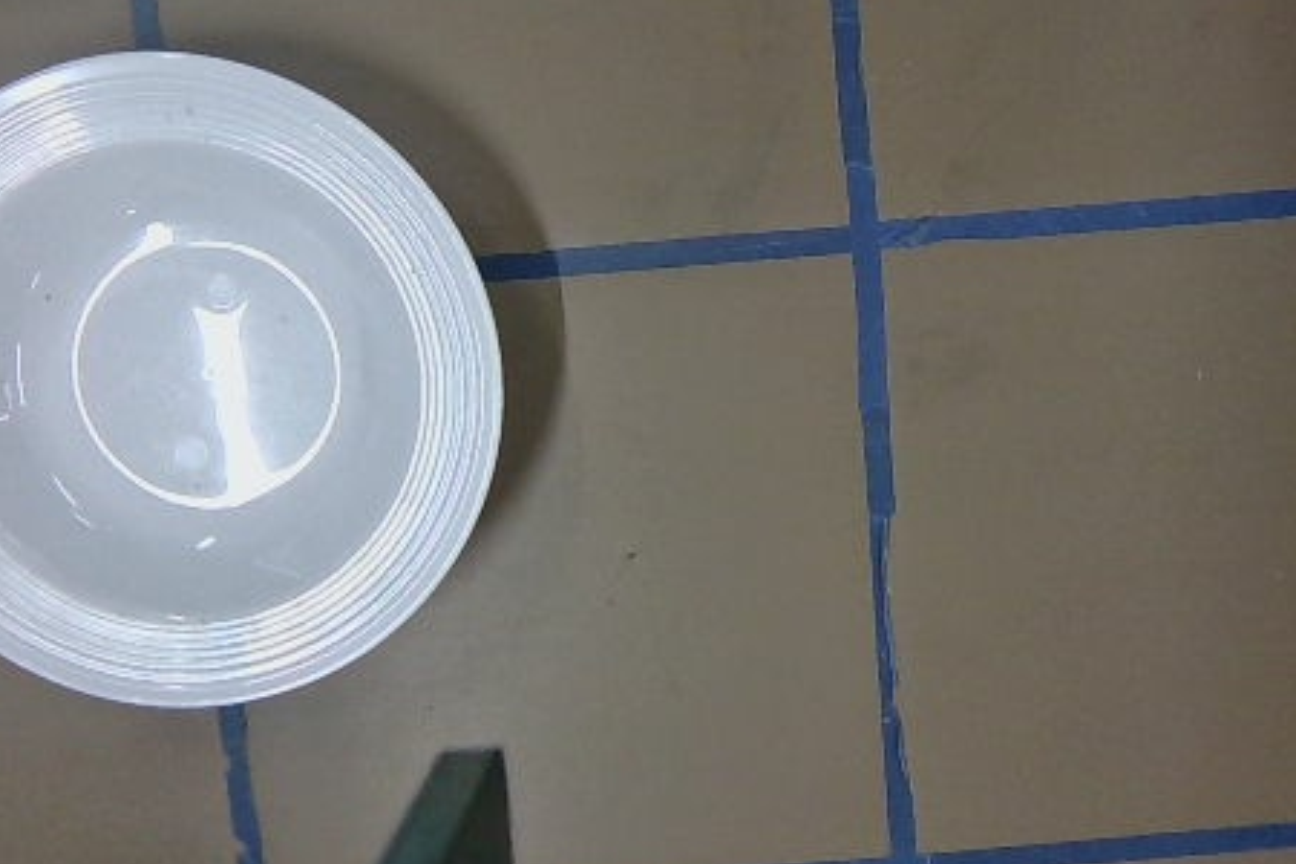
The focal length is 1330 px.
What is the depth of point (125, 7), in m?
0.463
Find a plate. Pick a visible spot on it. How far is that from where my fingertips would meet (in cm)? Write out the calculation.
Where the fingertips would meet: at (911, 779), depth ≈ 16.0 cm
Plate: at (191, 361), depth ≈ 47.3 cm
Ahead = object depth - fingertip depth = 47.3 - 16.0 = 31.3 cm
Right of the fingertips ≈ -23.5 cm
Down from the fingertips ≈ -3.1 cm
Distance = √(ahead² + right² + down²) = √(31.3² + (-23.5)² + (-3.1)²) = 39.3 cm
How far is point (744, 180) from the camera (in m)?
0.476
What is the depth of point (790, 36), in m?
0.470
